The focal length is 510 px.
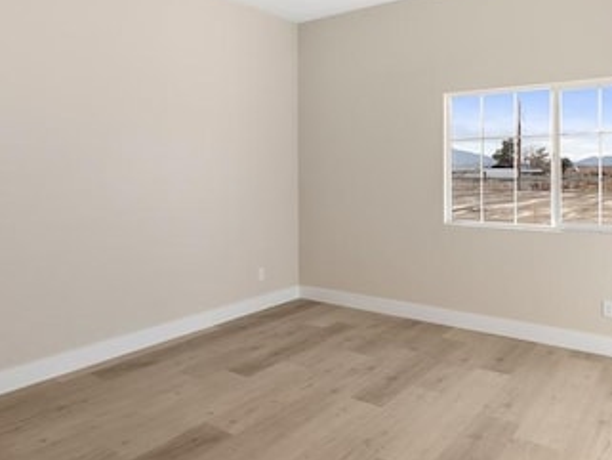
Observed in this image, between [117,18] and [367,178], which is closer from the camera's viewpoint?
[117,18]

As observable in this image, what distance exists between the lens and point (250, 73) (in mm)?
4803

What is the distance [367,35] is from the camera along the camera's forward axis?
4.88 metres

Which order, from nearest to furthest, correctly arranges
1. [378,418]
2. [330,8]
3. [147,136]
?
[378,418]
[147,136]
[330,8]

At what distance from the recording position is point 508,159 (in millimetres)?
4456

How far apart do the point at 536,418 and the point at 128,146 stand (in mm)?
3169

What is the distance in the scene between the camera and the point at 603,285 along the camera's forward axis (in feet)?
13.2

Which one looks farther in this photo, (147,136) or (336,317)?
(336,317)

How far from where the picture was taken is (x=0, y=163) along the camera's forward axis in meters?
2.98

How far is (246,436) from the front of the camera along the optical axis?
278 cm

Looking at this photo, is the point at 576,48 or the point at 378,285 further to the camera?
the point at 378,285

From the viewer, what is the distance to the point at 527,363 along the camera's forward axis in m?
3.89

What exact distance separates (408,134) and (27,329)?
3508 millimetres

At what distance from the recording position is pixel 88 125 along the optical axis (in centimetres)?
344

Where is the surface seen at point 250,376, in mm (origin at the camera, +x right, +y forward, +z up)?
(-391, 3519, -960)

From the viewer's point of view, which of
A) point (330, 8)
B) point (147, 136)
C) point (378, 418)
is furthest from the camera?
point (330, 8)

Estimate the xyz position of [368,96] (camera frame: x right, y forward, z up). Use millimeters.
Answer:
(597, 4943, 1328)

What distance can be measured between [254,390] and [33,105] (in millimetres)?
2322

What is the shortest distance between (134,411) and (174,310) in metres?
1.31

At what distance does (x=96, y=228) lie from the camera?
140 inches

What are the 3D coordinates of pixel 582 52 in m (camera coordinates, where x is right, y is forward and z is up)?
(2.07, 3.91, 1.36)

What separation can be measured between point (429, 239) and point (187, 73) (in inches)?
103

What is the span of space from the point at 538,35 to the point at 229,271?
3.27m
